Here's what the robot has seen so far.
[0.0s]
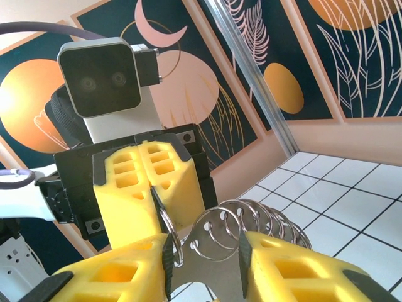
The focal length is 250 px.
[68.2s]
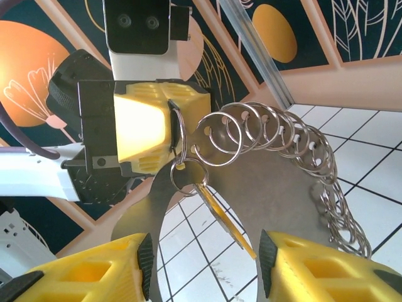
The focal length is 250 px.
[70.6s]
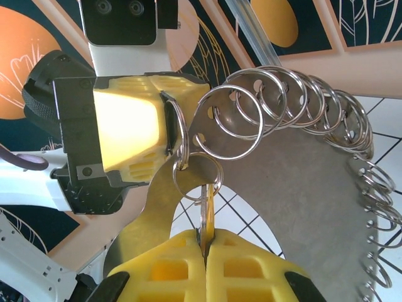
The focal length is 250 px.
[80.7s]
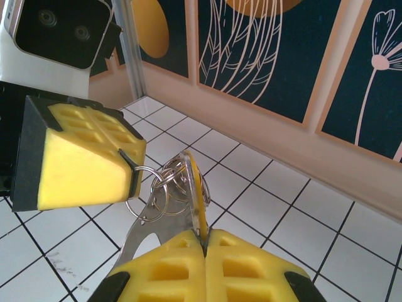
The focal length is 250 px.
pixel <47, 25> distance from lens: 13.1 centimetres
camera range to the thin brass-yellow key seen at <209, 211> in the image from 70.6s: 8.7 centimetres
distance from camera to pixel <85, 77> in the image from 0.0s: 14.5 centimetres
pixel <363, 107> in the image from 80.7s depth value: 45.5 centimetres
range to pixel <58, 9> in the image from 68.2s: 63.1 centimetres
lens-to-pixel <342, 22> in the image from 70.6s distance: 51.4 centimetres
